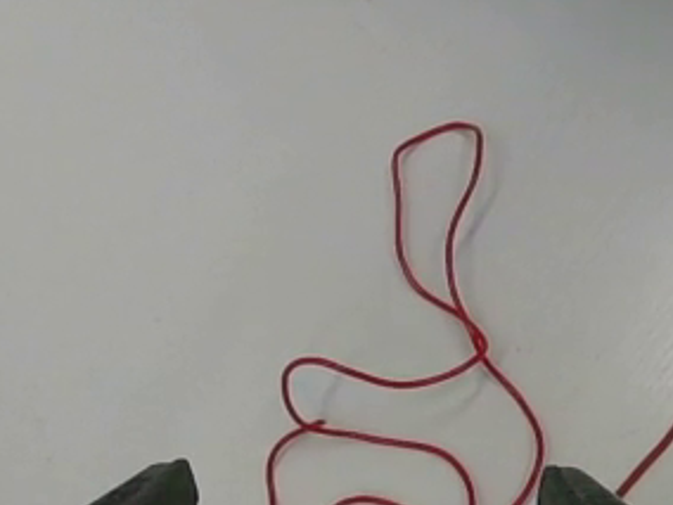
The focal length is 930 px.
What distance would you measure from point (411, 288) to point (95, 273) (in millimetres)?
157

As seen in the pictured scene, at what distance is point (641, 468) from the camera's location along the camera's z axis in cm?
34.5

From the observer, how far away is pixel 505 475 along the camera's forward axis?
0.36 metres

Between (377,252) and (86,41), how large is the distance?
8.11 inches

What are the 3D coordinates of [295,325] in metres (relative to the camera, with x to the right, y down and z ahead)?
(-0.018, 0.033, 0.413)

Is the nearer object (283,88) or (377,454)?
(377,454)

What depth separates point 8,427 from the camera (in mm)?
442

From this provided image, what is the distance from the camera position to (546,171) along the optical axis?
0.40 meters

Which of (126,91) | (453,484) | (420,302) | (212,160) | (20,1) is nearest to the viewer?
(453,484)

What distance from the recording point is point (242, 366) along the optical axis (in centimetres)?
41.4

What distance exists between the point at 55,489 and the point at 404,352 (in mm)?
173

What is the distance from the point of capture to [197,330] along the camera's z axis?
1.405ft

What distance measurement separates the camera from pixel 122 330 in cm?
44.1

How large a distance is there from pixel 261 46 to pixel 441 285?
15.8 centimetres

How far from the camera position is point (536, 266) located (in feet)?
1.27

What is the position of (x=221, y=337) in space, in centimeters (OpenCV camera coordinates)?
(-5.1, 3.9, 42.3)

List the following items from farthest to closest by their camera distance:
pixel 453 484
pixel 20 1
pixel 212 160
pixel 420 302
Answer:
pixel 20 1
pixel 212 160
pixel 420 302
pixel 453 484

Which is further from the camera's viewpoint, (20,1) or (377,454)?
(20,1)

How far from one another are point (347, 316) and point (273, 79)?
0.420ft

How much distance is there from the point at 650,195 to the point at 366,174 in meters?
0.13

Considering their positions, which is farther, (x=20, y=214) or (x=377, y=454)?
(x=20, y=214)

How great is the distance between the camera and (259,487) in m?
0.39

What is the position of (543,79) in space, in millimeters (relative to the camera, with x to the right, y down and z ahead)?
(92, -75, 418)
